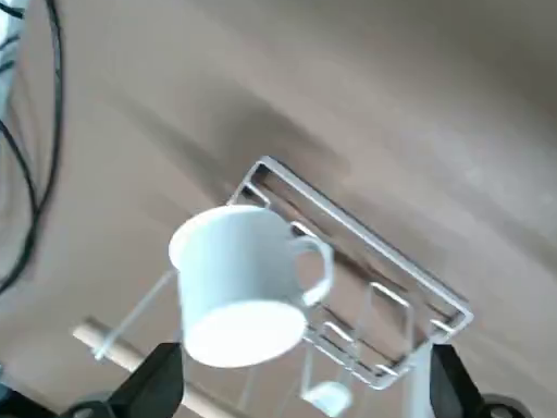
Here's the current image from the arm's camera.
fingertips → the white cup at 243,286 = 3 inches.
